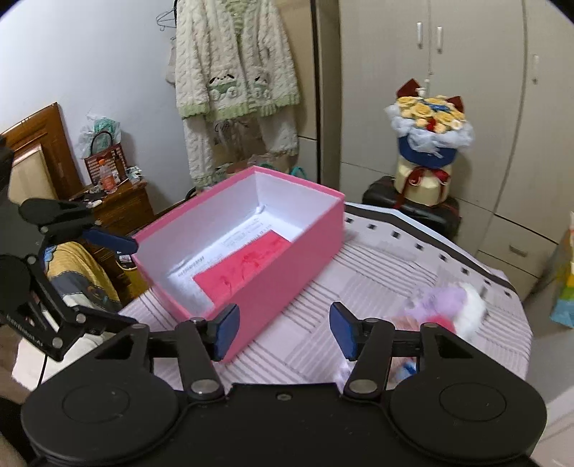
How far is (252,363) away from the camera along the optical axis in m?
0.324

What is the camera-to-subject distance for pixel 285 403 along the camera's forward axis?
52 millimetres

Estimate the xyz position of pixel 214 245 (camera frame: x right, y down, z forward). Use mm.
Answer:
(-130, -6, 493)

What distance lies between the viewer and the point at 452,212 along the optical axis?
778 millimetres

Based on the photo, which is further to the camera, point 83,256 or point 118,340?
point 83,256

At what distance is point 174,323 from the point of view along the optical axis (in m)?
0.370

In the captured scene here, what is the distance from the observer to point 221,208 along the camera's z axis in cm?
47.9

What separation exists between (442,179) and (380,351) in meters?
0.821

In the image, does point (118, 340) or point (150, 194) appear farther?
point (150, 194)

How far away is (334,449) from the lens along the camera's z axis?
3.8 centimetres

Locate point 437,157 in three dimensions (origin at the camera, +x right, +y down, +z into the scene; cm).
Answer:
(44.5, -26.4, 64.8)

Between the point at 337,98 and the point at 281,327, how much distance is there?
1.125 metres

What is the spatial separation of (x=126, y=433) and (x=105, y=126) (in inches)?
59.59

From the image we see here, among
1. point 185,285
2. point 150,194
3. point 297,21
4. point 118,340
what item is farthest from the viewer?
point 150,194

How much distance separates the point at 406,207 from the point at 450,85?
0.477m

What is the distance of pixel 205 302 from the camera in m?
0.398

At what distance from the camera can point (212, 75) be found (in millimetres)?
863

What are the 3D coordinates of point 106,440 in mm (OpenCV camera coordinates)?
(-34, 37, 33)

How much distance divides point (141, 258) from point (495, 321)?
0.584 meters

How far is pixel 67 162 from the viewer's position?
1033 millimetres

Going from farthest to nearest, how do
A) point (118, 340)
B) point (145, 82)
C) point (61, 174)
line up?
point (145, 82) → point (61, 174) → point (118, 340)

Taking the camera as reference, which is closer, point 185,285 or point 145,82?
point 185,285

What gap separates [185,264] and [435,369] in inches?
17.92
